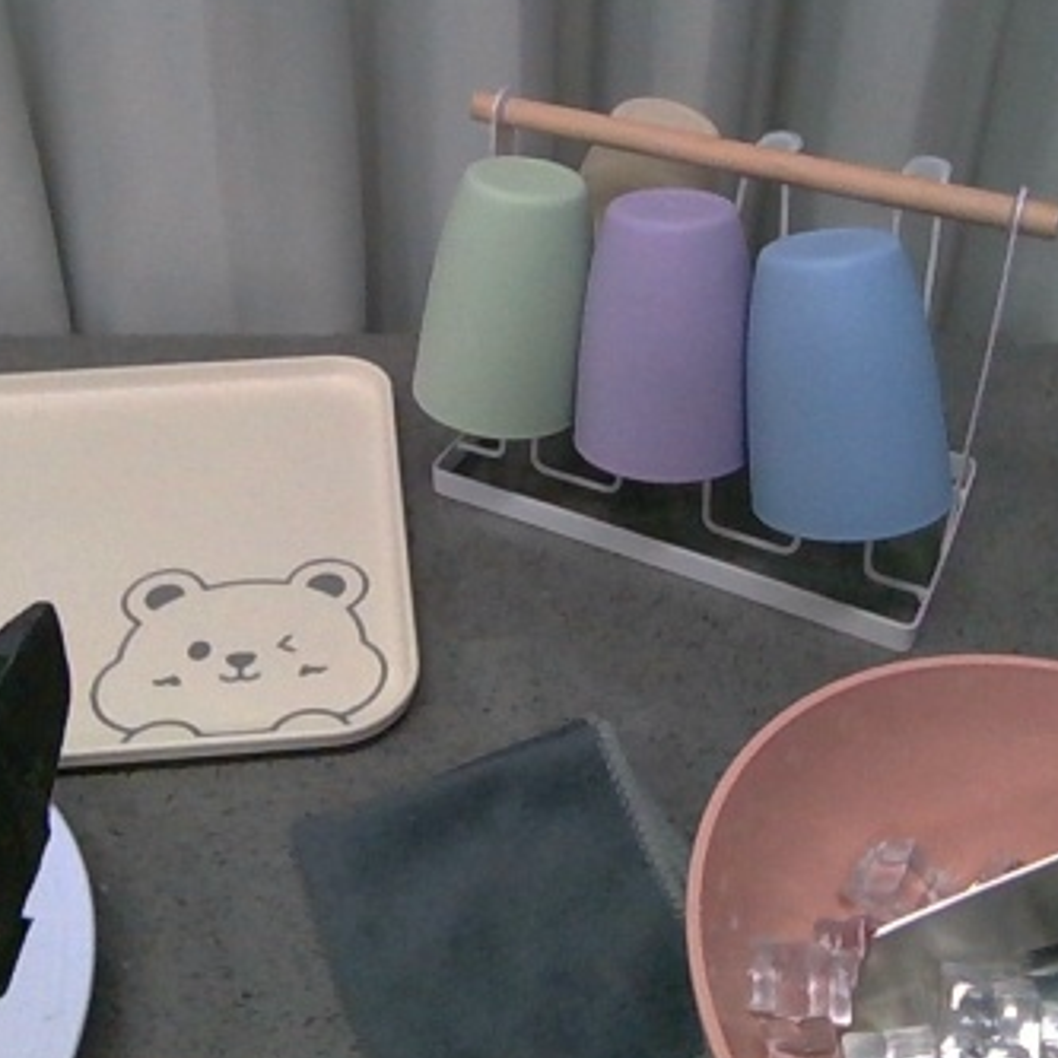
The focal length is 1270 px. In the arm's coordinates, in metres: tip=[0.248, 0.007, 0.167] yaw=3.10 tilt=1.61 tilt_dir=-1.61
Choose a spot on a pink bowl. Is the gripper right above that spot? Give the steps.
Pink bowl: at (840, 754)
Where the gripper would land: below the image
Offset right in the image ≈ 0.096 m
Offset up in the image ≈ 0.194 m
Image right, in the arm's axes = (cos(yaw), sin(yaw)) = (cos(3.10), sin(3.10)) = (-0.999, 0.042)
Image up, in the arm's axes = (-sin(yaw), cos(yaw)) = (-0.042, -0.999)
Move = offset right × image right + offset up × image up = 0.096 × (-0.999, 0.042) + 0.194 × (-0.042, -0.999) = (-0.104, -0.190) m
Goal = tip + move = (0.248, 0.007) + (-0.104, -0.190) = (0.144, -0.183) m
Length of the move = √((-0.104)² + (-0.190)²) = 0.217 m
Lined up (within 0.02 m)? 0.217 ≥ 0.02, so no
